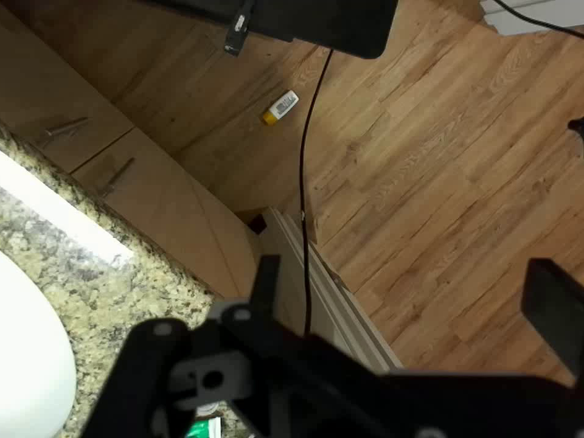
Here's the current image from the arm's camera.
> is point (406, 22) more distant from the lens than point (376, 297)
No.
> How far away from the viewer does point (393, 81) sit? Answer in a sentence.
The camera is 1.46 m from point (393, 81).
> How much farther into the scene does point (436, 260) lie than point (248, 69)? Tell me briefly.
Something like 0.31 m.
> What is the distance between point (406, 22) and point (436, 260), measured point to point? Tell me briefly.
Estimated: 0.86 m.
